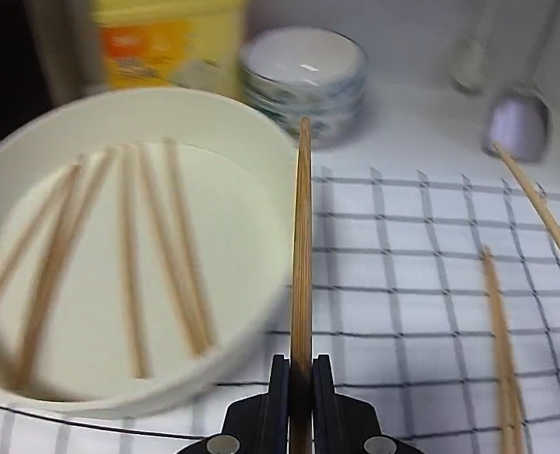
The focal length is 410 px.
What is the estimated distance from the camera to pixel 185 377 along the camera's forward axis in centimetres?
18.1

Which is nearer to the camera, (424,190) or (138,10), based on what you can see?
(138,10)

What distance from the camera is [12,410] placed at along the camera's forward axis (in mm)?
223

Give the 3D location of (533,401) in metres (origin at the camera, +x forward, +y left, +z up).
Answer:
(0.246, -0.194, -0.130)

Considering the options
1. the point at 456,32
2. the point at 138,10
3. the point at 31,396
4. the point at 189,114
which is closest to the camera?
the point at 31,396

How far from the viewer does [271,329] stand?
0.283m

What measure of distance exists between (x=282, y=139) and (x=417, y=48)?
10.06 inches

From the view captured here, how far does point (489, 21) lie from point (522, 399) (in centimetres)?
40.6

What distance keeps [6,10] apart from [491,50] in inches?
21.32

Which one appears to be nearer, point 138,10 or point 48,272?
point 48,272

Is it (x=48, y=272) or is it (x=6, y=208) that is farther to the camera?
(x=6, y=208)

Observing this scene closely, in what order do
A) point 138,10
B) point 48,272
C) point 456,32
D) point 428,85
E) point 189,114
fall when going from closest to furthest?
point 48,272, point 138,10, point 189,114, point 456,32, point 428,85

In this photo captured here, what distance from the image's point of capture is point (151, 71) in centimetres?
35.8

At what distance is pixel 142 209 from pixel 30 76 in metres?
0.214

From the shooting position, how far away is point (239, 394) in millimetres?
251

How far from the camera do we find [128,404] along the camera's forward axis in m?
0.176

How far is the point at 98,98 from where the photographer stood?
345 millimetres

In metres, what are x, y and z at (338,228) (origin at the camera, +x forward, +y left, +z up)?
(0.352, -0.051, -0.001)

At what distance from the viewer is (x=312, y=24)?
1.365 feet

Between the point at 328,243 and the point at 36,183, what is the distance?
11.10 inches

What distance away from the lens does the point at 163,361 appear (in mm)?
241

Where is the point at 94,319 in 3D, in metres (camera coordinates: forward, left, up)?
(0.258, 0.130, -0.061)

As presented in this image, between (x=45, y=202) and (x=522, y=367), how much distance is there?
1.420 ft
